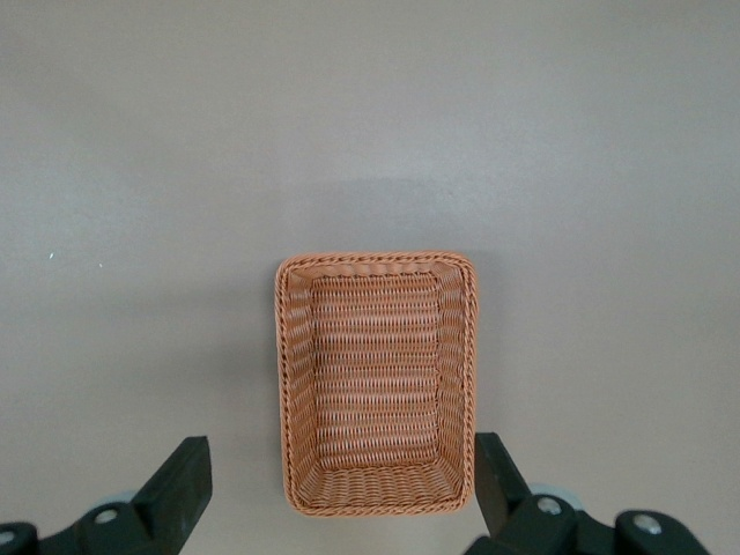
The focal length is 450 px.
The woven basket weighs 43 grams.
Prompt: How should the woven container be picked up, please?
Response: Gently grip it by its rim.

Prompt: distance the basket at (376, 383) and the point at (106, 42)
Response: Approx. 0.556 meters

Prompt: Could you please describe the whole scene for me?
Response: An empty, rectangular woven basket in an orange-brown colour sits on a plain, smooth grey surface. Two dark gripper fingers reach in from the bottom corners of the view, one on each side. Soft shadows and faint reflections are visible on the surface.

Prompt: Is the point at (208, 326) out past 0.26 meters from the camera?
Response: Yes

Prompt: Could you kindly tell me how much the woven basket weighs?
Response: The woven basket weighs 43 grams.

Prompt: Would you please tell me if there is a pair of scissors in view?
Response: No, there isn't.

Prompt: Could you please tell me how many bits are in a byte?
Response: Eight bits.

